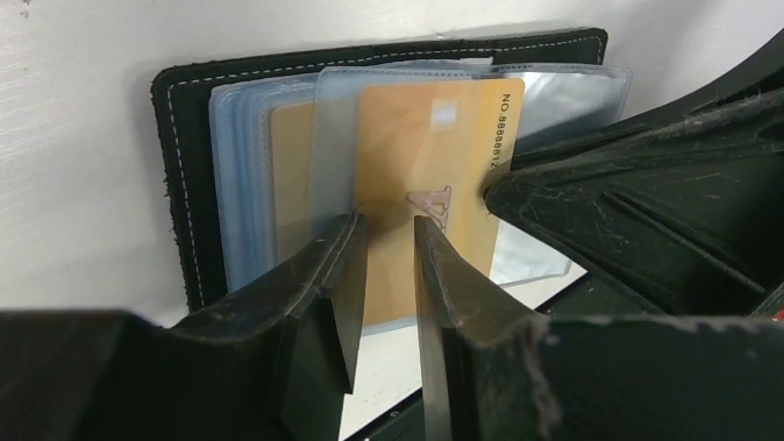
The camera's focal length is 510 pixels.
If you read the photo like a line of Hebrew text, does the black card holder seen at (184, 85) come after or before the middle?
After
Which side of the black card holder seen at (184, 85) do I nudge, right or left, so it ends up farther from the middle of the image?
Right
